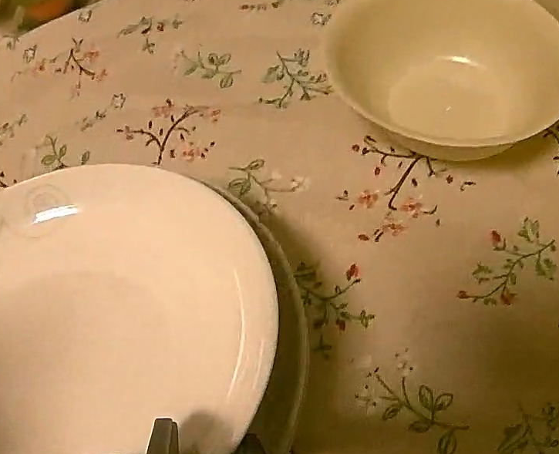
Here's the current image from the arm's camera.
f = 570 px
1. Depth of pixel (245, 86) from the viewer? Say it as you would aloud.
thirty-one centimetres
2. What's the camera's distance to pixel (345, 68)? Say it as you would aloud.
twenty-six centimetres
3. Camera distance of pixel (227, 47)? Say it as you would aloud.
thirty-three centimetres
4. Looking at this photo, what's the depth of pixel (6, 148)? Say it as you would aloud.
thirty-two centimetres
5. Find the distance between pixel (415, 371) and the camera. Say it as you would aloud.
twenty-two centimetres
